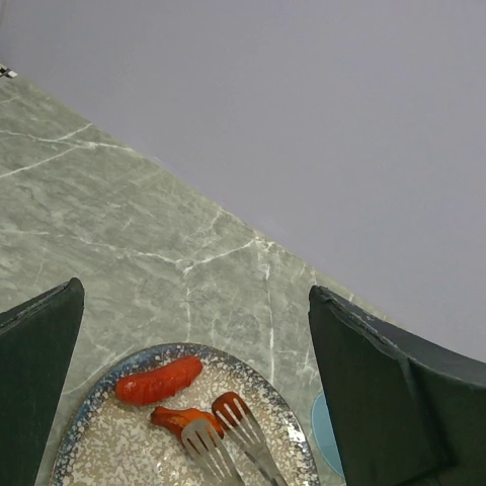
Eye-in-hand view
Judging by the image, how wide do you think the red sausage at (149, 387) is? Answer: 2.8 cm
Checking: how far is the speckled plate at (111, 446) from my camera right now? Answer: 33.2 cm
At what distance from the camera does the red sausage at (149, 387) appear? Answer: 35.2 cm
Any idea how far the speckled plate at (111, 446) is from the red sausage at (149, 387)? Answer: 5.5 cm
